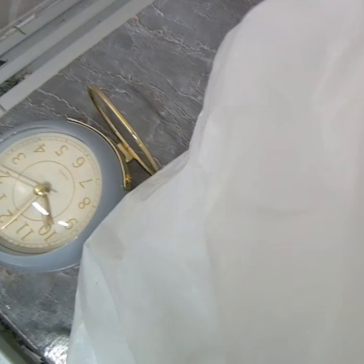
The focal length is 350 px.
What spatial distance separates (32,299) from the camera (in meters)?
0.28

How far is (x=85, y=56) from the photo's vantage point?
0.31 m

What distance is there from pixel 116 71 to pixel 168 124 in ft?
0.20

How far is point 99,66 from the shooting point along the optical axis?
30.7 centimetres

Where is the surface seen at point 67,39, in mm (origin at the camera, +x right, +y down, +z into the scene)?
(-96, -119, 331)

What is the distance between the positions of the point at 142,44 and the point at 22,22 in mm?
128

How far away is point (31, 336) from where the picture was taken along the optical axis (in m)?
0.27

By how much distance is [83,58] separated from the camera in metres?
0.31

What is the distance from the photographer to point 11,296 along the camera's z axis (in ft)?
0.91

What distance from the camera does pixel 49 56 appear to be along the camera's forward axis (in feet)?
1.07

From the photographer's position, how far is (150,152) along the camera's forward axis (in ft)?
0.96

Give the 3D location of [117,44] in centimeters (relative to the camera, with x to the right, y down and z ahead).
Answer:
(-5.1, -11.1, 31.0)
